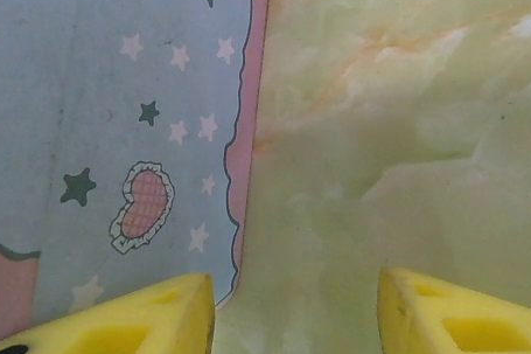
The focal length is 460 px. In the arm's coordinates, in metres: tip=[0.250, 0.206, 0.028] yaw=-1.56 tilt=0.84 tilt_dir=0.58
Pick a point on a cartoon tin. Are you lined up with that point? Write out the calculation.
Cartoon tin: at (109, 67)
Where the gripper would land, going straight down: (333, 282)
Gap right in the image ≈ -0.018 m
Gap up in the image ≈ 0.042 m
Image right, in the arm's axes = (cos(yaw), sin(yaw)) = (cos(-1.56), sin(-1.56)) = (0.011, -1.000)
Image up, in the arm's axes = (-sin(yaw), cos(yaw)) = (1.000, 0.011)
Move = gap right × image right + gap up × image up = -0.018 × (0.011, -1.000) + 0.042 × (1.000, 0.011) = (0.042, 0.018) m
Goal = tip + move = (0.250, 0.206) + (0.042, 0.018) = (0.292, 0.224) m
Distance to move = √(0.042² + 0.018²) = 0.046 m
Lined up (within 0.02 m)? 0.046 ≥ 0.02, so no
